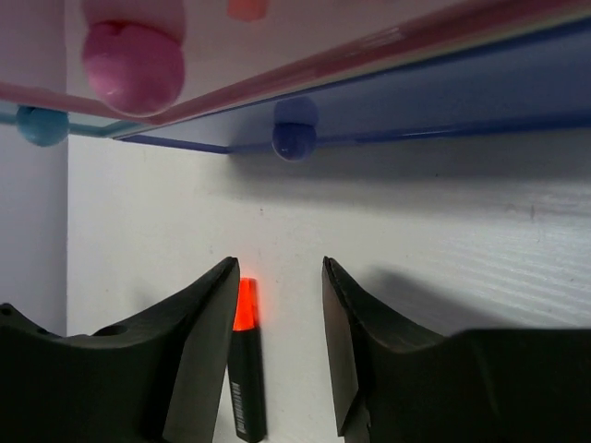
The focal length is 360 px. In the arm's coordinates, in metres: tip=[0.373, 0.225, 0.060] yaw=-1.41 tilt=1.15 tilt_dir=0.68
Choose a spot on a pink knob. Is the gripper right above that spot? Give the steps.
Pink knob: pixel (134, 65)
Where the gripper would land: (353, 262)
Gap right in the picture ≈ 0.047 m (as if seen from straight overhead; perspective puts the point's pixel left of the landing spot)
Gap up in the picture ≈ 0.043 m
Picture right, in the arm's axes = (cos(yaw), sin(yaw)) = (cos(-1.41), sin(-1.41)) = (0.160, -0.987)
Picture up, in the arm's axes = (-sin(yaw), cos(yaw)) = (0.987, 0.160)
Move = gap right × picture right + gap up × picture up = 0.047 × (0.160, -0.987) + 0.043 × (0.987, 0.160) = (0.050, -0.040) m
Target = tip + move = (0.373, 0.225) + (0.050, -0.040) = (0.423, 0.185) m
Distance to move = √(0.050² + (-0.040)²) = 0.064 m
Lined up (within 0.02 m)? 0.064 ≥ 0.02, so no
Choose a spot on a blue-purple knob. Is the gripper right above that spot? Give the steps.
Blue-purple knob: pixel (295, 138)
Where the gripper would land: (353, 262)
Gap right in the picture ≈ 0.005 m (as if seen from straight overhead; perspective puts the point's pixel left of the landing spot)
Gap up in the picture ≈ 0.053 m
Picture right, in the arm's axes = (cos(yaw), sin(yaw)) = (cos(-1.41), sin(-1.41)) = (0.160, -0.987)
Picture up, in the arm's axes = (-sin(yaw), cos(yaw)) = (0.987, 0.160)
Move = gap right × picture right + gap up × picture up = 0.005 × (0.160, -0.987) + 0.053 × (0.987, 0.160) = (0.053, 0.004) m
Target = tip + move = (0.373, 0.225) + (0.053, 0.004) = (0.426, 0.229) m
Distance to move = √(0.053² + 0.004²) = 0.053 m
Lined up (within 0.02 m)? 0.053 ≥ 0.02, so no
